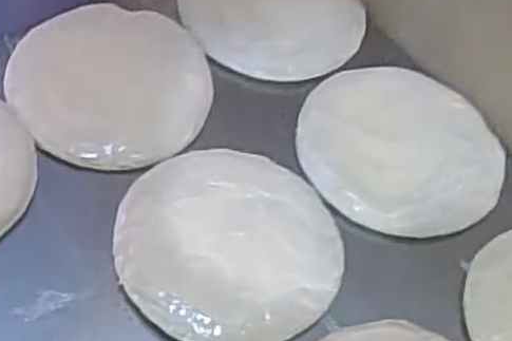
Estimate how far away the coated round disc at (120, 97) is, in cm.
80.9
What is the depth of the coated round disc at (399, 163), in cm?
79.3
